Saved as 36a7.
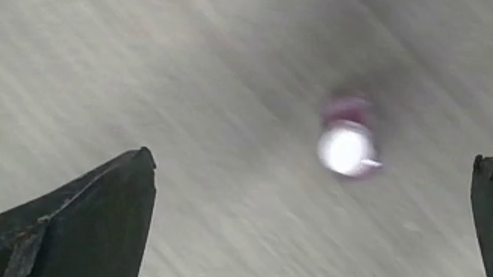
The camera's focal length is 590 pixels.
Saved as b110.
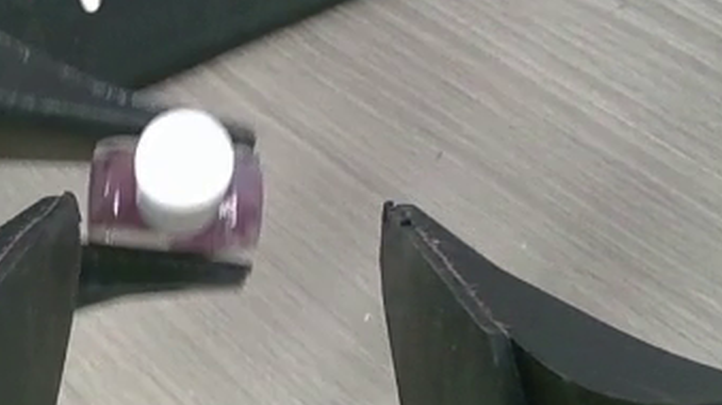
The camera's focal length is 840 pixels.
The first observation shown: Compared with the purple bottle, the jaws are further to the left in the image.
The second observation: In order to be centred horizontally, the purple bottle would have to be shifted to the right.
